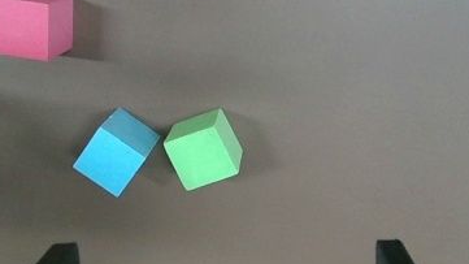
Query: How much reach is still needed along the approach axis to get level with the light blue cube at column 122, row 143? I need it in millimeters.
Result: 357 millimeters
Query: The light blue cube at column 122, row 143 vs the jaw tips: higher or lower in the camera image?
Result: higher
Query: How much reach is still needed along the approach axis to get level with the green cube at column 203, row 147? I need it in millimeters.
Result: 351 millimeters
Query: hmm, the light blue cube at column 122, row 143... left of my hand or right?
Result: left
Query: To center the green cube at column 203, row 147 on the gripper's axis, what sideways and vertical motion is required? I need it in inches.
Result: left by 1.9 inches and down by 2.6 inches
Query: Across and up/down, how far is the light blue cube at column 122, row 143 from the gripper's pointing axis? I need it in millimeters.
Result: left by 132 millimeters and down by 64 millimeters
